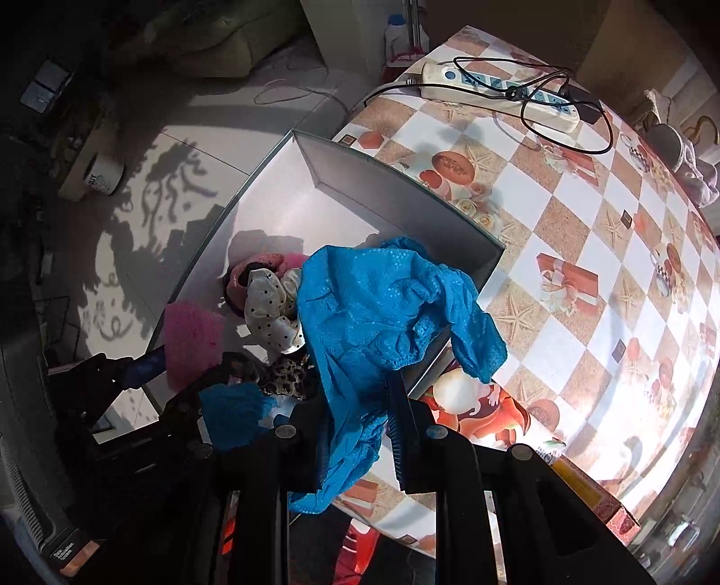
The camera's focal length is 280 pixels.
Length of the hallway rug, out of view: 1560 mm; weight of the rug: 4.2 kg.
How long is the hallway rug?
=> The hallway rug is 1560 mm long.
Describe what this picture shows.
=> A black two-jawed gripper is at a piece of shiny blue fabric over an open box of cloth items, beside a table with a patterned cover.
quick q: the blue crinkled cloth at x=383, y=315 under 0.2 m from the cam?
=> Yes.
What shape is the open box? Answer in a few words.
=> Rectangular, with straight sides
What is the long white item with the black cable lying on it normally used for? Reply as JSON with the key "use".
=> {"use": "supplying mains power to several plugged-in devices"}
